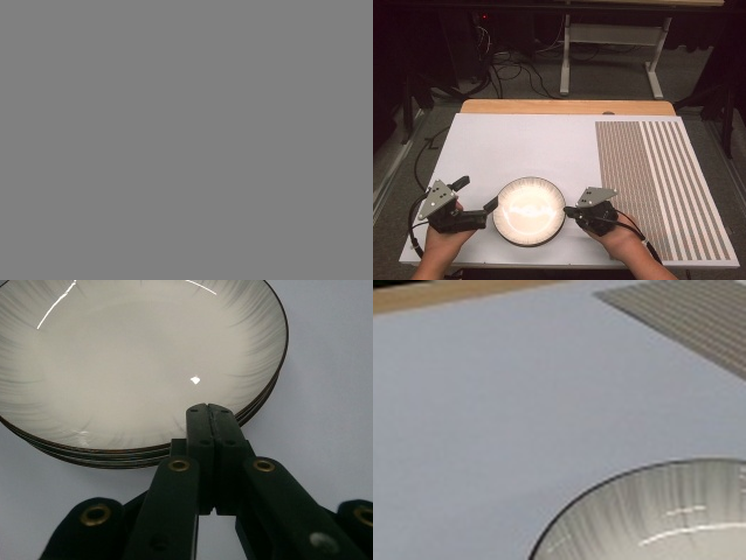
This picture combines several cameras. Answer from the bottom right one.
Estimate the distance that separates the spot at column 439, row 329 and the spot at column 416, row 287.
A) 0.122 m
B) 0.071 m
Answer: A) 0.122 m
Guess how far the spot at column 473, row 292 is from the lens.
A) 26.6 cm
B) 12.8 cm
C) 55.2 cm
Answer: C) 55.2 cm
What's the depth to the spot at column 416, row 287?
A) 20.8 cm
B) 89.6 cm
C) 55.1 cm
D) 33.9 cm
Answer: C) 55.1 cm
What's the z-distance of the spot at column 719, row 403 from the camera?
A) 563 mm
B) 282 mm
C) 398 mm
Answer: C) 398 mm
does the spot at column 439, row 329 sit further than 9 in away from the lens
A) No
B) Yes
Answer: B) Yes
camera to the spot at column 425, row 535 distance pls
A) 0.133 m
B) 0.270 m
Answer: B) 0.270 m
